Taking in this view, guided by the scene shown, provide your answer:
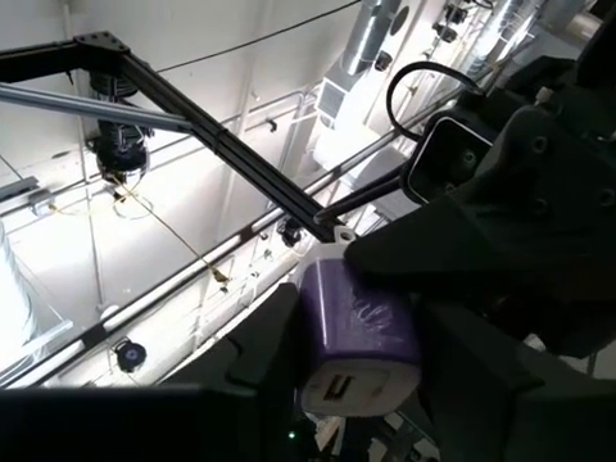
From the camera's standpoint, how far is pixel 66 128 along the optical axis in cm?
199.3

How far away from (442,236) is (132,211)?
284.5cm

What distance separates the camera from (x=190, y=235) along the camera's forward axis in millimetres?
3333

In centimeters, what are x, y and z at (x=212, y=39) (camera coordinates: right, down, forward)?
(-51.4, -103.3, 225.7)

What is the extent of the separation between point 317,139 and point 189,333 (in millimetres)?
2347

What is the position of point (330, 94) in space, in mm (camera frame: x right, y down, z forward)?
(181, -1092, 3332)

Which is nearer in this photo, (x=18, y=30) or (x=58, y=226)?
(x=18, y=30)

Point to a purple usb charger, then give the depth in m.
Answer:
(354, 336), 0.088 m

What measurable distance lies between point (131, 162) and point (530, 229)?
240.3 centimetres

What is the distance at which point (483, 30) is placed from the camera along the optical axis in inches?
139.24

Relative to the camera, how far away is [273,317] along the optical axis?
85 millimetres

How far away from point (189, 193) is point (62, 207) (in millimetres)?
872

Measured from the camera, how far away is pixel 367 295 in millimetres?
95

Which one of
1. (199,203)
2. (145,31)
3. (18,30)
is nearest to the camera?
(18,30)

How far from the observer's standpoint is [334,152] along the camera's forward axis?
3.782m

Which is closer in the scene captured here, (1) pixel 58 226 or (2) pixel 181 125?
(2) pixel 181 125

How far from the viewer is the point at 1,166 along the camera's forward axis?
1.873m

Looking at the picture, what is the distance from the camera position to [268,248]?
4.051 m
